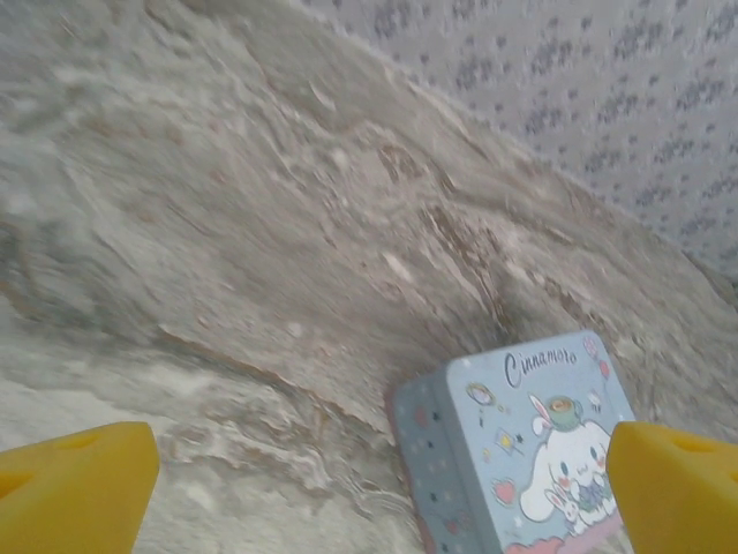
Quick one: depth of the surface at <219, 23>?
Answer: The depth is 15.6 inches.
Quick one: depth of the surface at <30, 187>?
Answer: The depth is 10.3 inches.
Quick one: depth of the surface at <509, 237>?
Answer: The depth is 19.5 inches.
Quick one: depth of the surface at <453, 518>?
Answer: The depth is 10.8 inches.
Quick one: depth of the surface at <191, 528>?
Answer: The depth is 9.3 inches.
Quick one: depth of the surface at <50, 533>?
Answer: The depth is 2.6 inches.
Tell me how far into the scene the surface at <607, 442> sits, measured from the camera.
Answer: Looks like 12.8 inches.
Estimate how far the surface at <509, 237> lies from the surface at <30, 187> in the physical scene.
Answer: Looks like 16.7 inches.
